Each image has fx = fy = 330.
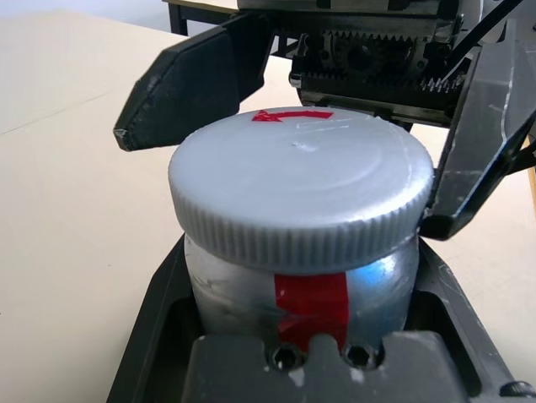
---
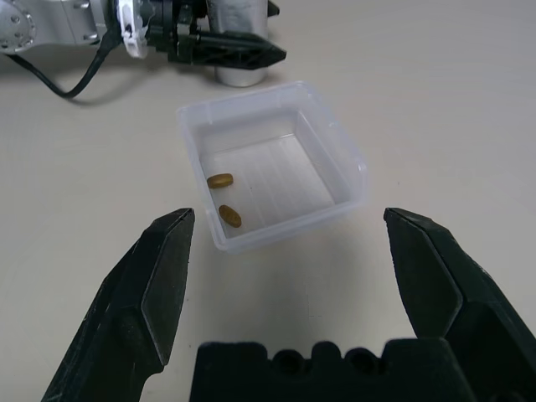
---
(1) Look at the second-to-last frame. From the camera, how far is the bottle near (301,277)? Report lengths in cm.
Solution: 6
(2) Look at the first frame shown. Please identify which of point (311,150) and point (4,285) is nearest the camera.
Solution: point (311,150)
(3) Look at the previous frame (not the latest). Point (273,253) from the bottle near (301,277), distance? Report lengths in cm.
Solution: 1
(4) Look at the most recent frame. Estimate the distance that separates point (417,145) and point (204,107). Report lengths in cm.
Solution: 18
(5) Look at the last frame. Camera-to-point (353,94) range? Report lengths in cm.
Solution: 32
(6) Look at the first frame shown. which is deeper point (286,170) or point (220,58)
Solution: point (220,58)
